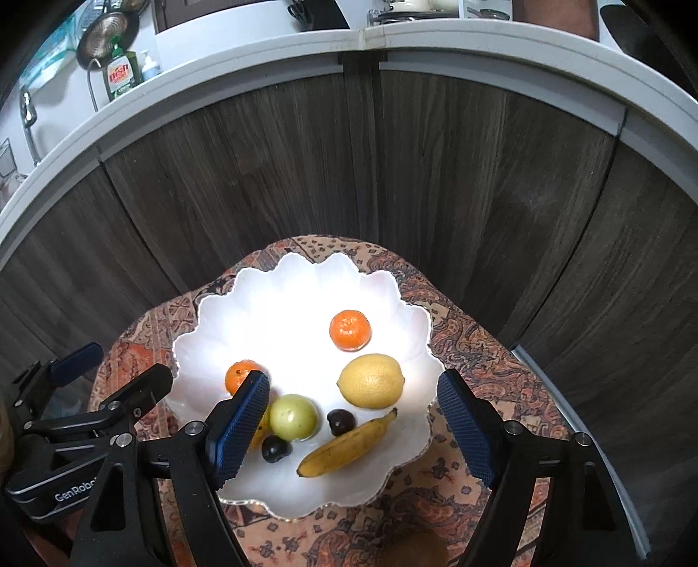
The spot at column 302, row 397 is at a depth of 24 cm.
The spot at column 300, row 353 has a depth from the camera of 31 cm.
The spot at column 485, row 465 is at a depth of 6 cm.
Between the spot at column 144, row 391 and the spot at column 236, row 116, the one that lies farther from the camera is the spot at column 236, row 116.
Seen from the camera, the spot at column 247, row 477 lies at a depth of 20 cm.
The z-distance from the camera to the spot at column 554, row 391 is 29 cm.
